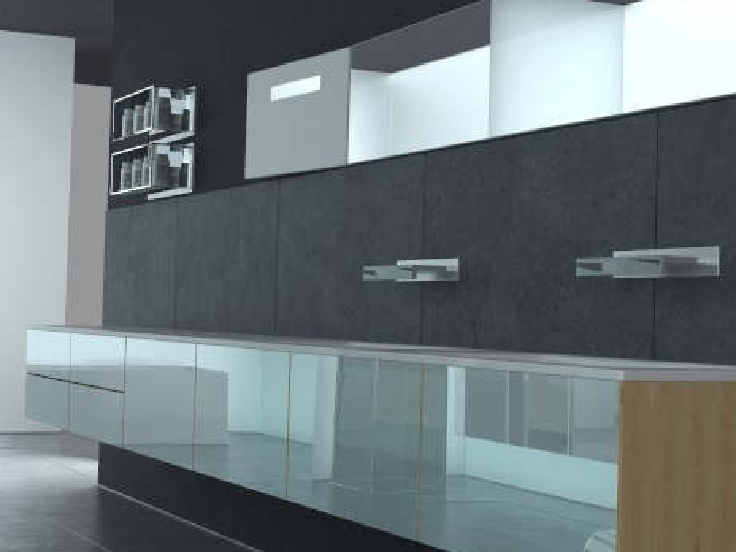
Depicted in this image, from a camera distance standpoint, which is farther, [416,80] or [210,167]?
[210,167]

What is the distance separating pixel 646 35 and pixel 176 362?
8.48 ft

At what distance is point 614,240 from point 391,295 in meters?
1.48

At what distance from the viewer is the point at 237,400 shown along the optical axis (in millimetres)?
5463

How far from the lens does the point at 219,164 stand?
769 centimetres

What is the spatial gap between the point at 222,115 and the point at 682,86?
3796 mm

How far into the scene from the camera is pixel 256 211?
7.18 metres

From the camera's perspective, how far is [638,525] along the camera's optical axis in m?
3.43

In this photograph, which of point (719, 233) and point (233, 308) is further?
point (233, 308)

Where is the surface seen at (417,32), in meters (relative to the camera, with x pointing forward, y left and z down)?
(5.75, -0.20, -0.99)

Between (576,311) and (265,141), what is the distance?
2540 mm

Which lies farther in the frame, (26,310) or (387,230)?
(26,310)

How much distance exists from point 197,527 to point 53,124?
6.46 metres

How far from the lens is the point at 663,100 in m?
4.40

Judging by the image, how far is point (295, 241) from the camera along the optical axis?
6747mm

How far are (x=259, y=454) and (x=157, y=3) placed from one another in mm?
4282

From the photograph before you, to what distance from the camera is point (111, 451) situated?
361 inches

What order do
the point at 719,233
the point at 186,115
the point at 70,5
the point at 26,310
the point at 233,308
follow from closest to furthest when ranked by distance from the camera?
1. the point at 719,233
2. the point at 233,308
3. the point at 186,115
4. the point at 70,5
5. the point at 26,310

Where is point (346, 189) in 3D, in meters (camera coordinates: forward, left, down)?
(6.30, 0.10, -0.39)

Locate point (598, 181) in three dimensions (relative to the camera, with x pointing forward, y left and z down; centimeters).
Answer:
(470, -76, -31)

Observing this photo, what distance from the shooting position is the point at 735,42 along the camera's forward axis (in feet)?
13.6

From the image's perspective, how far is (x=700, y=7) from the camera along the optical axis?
427 cm

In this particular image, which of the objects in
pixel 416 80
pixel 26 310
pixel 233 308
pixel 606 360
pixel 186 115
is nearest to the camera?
pixel 606 360
